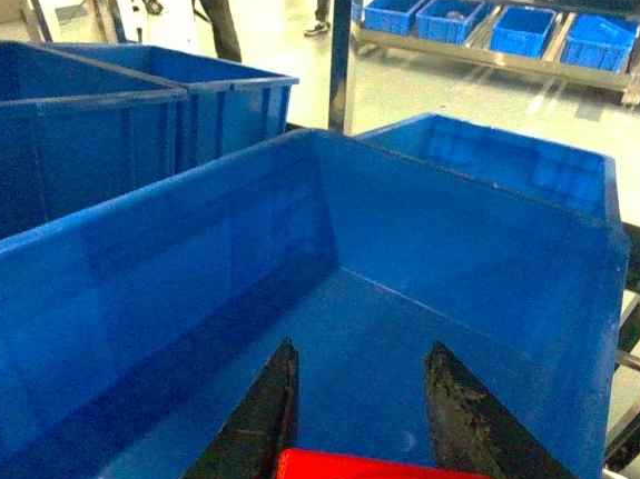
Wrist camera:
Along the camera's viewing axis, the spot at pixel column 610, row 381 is 0.231 m out.
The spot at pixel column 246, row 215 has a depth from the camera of 0.449 m.
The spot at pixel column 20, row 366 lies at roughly 0.289 m from the camera.
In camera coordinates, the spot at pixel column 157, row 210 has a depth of 0.349 m.
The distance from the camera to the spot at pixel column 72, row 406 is 0.342 m.
